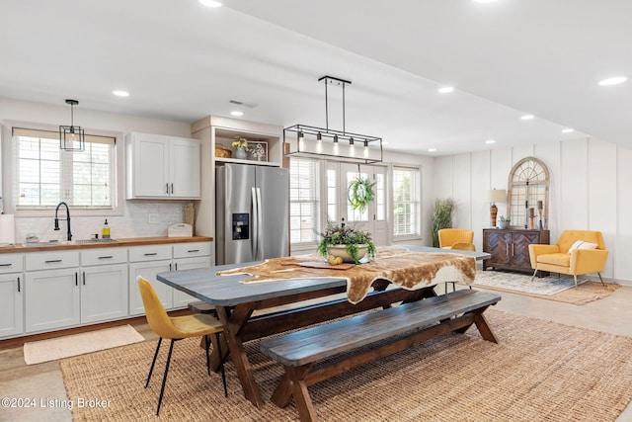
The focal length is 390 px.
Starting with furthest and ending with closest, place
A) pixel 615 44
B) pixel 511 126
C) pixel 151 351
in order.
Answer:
pixel 511 126, pixel 151 351, pixel 615 44

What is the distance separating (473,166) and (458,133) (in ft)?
7.89

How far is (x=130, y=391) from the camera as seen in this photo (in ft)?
8.86

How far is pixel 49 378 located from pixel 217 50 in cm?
281

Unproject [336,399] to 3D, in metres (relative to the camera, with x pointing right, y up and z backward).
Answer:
(0.13, -1.24, -2.55)

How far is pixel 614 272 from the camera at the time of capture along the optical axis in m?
6.52

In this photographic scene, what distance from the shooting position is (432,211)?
905 centimetres

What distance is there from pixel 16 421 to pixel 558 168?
8126 millimetres

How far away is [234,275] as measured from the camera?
116 inches

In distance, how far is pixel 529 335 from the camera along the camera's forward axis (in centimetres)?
380

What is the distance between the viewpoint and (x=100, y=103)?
14.3 ft

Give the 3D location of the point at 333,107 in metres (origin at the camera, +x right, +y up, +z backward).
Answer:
(0.20, 1.23, -4.61)

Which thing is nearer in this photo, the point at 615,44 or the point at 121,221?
the point at 615,44

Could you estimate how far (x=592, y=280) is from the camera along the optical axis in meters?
6.68

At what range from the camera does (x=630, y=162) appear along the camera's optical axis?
638 cm

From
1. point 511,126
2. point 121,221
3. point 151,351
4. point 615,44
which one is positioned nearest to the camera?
point 615,44

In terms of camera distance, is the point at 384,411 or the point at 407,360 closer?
the point at 384,411

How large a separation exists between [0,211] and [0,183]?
1.00 ft

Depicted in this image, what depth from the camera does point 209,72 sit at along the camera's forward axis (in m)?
3.44

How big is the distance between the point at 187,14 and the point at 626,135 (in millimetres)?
5426

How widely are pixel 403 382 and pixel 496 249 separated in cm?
547

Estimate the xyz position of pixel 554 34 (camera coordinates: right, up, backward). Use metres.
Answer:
(1.33, 0.99, -2.18)

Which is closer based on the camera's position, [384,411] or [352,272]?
[384,411]
